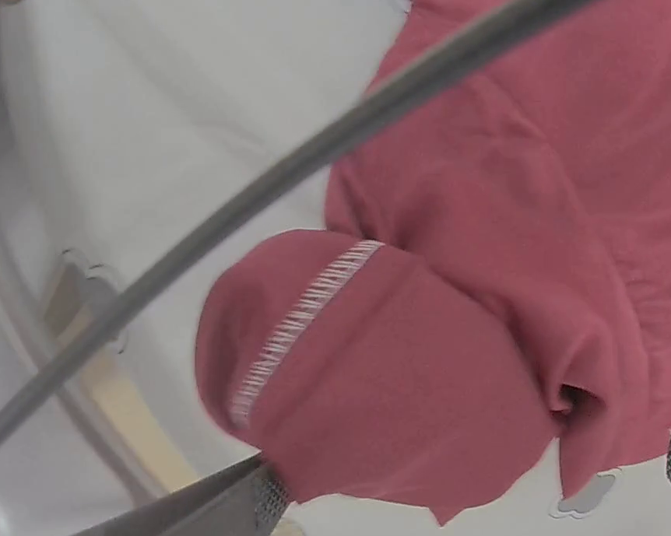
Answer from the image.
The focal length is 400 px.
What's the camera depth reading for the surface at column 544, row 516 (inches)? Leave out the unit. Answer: 7.5
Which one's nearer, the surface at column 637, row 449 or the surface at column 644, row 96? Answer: surface at column 644, row 96
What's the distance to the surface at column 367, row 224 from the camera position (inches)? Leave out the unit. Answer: 5.4
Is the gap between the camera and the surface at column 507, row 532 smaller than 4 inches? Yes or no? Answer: no
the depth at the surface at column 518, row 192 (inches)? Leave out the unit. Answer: 4.8
